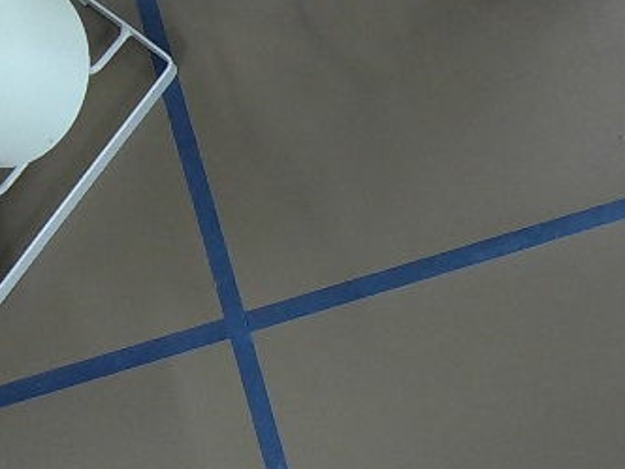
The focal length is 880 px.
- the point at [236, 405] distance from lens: 16.7 in.
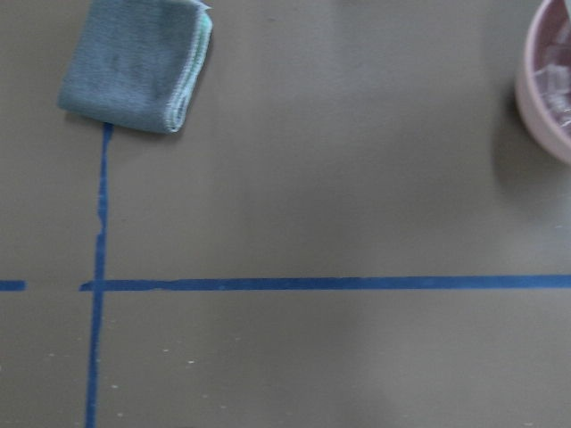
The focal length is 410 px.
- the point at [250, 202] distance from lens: 14.0 in.
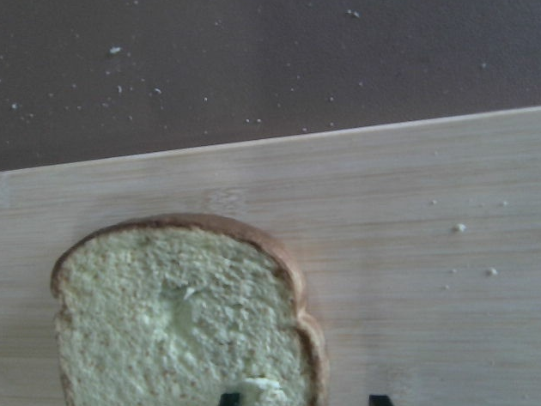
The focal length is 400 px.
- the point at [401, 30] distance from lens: 6.0 in.
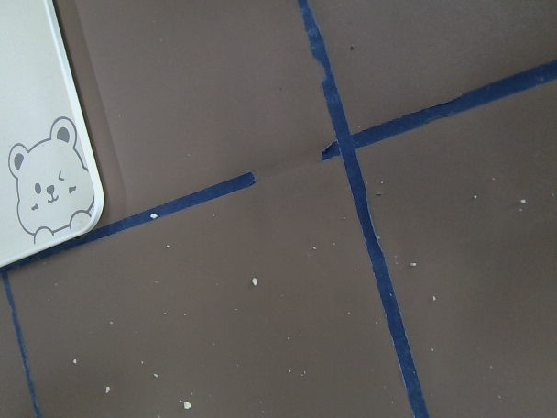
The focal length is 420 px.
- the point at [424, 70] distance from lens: 10.0 in.
